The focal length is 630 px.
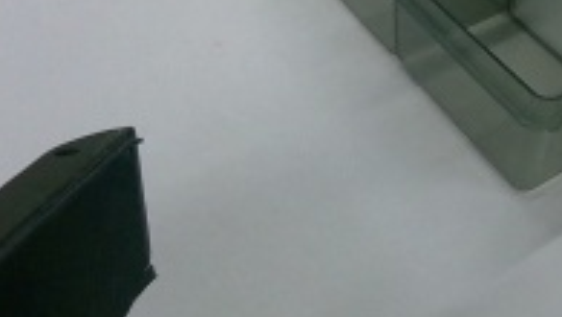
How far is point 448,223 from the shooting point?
6.67 inches

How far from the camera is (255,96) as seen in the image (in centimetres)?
20.8

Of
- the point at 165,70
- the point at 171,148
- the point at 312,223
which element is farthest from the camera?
the point at 165,70

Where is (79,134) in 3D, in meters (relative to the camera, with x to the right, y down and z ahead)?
(-0.063, -0.008, 0.209)

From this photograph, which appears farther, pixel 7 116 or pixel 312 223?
pixel 7 116

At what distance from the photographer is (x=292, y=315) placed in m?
0.161

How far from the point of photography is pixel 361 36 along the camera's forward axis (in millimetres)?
218

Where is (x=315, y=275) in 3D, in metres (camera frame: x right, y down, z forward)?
(0.010, 0.030, 0.167)

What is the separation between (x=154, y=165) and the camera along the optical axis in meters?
0.196

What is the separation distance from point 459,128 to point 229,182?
0.071m

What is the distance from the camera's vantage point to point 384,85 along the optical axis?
20.3 cm

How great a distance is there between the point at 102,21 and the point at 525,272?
6.85 inches

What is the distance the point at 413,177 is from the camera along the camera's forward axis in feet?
0.591

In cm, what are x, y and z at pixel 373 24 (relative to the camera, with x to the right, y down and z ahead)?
(3.2, -4.6, 21.1)

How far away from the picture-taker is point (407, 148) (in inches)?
7.33

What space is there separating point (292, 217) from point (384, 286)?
33mm

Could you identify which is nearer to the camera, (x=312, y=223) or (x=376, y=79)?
(x=312, y=223)

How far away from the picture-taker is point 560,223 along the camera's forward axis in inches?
6.45

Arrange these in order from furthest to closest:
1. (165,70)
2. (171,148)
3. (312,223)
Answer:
1. (165,70)
2. (171,148)
3. (312,223)

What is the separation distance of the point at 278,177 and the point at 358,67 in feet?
0.164

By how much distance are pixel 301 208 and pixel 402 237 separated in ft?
0.098

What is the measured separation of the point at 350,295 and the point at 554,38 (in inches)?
4.26
